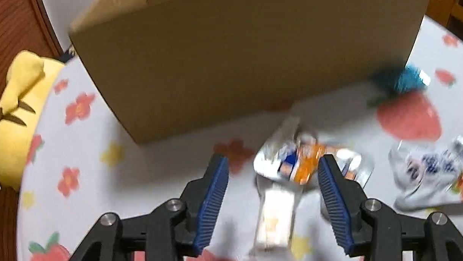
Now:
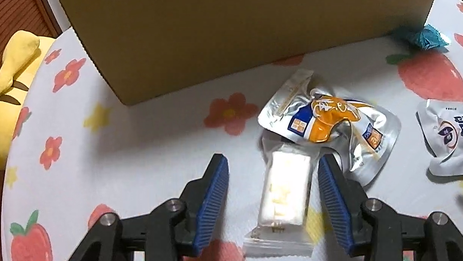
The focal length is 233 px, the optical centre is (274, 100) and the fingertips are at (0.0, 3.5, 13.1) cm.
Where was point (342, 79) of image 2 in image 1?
[325, 124]
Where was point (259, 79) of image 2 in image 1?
[254, 125]
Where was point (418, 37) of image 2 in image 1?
[397, 81]
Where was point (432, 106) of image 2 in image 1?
[404, 146]
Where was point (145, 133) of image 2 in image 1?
[157, 171]
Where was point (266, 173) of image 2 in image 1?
[260, 206]
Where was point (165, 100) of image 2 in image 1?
[174, 142]
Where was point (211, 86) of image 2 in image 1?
[213, 131]
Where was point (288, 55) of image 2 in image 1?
[282, 100]
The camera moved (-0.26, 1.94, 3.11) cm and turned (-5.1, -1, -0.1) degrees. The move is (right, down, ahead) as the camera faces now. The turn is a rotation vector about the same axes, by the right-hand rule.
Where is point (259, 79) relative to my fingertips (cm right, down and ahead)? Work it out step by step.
Match in image 1: (254, 125)
Lens distortion: small
With the camera's turn undone = (254, 125) rotated by (5.1, 1, 0.1) degrees = (258, 104)
Disparity in y = 104 − 79 = 25 px
Pixels from centre = 104 − 100 = 4 px
Depth = (focal length × move down − pixels from centre × move ahead) ÷ disparity = (233 × 1.94 − 4 × 3.11) ÷ 25 = (452.02 − 12.44) ÷ 25 = 439.58 ÷ 25 = 17.6 cm
Right of the camera = (x − centre x) × depth ÷ focal length = (259 − 274) × 17.6 ÷ 233 = -1.1 cm
Down from the camera = (y − centre y) × depth ÷ focal length = (79 − 100) × 17.6 ÷ 233 = -1.6 cm
From the fingertips = (right, down, depth) − fingertips = (-1.1, -1.6, 17.6) − (0.0, 3.5, 13.1) = (-1.1, -5.1, 4.5) cm
Between the fingers? no
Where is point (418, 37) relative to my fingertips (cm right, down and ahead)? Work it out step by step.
Match in image 1: (397, 81)
Lens distortion: too large to triangulate
Estimated depth ≈ 18.0 cm
Right of the camera ≈ 13.4 cm
Down from the camera ≈ -5.8 cm
From the fingertips = (right, down, depth) − fingertips = (13.4, -5.8, 18.0) − (0.0, 3.5, 13.1) = (13.4, -9.3, 4.9) cm
Between the fingers? no
